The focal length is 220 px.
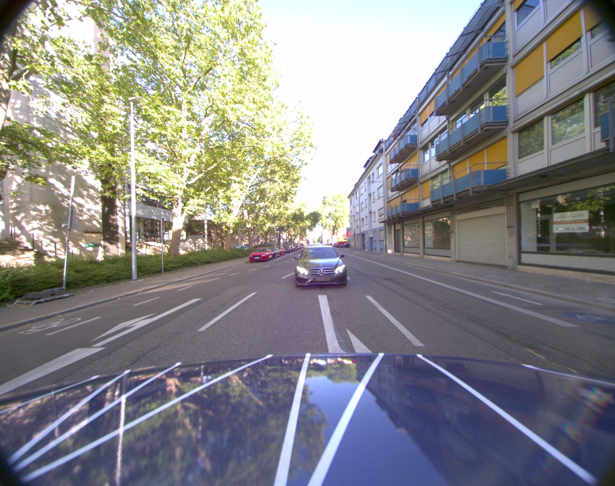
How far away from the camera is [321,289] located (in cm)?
754

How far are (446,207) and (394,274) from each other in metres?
6.35

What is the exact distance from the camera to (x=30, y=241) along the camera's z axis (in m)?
13.2

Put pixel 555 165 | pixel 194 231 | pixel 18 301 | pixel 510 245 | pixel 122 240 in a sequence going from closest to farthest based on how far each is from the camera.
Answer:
pixel 18 301 < pixel 555 165 < pixel 510 245 < pixel 122 240 < pixel 194 231

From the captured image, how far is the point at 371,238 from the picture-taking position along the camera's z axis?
113ft

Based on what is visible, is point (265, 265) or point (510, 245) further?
point (265, 265)

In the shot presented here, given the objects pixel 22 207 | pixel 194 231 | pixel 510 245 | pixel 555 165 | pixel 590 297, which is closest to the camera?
pixel 590 297

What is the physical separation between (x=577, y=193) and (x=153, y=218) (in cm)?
3688

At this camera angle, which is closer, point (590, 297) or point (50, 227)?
point (590, 297)

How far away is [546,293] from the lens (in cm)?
638

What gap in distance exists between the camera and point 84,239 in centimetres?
1575

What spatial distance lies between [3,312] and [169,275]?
6922 mm

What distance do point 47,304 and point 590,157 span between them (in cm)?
1621

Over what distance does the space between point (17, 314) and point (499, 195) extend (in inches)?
698

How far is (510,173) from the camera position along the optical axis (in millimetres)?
9408

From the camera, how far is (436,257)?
1558cm

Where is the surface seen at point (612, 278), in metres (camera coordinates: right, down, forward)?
(8.95, 0.97, 6.36)

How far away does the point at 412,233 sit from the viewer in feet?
69.5

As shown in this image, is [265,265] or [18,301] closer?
[18,301]

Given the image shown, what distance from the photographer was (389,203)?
2512cm

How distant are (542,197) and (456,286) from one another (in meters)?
4.76

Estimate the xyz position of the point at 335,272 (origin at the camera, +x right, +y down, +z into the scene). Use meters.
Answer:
(0.90, 0.91, 7.23)

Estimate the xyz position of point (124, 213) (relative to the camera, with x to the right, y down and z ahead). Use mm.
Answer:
(-17362, -3003, 20391)
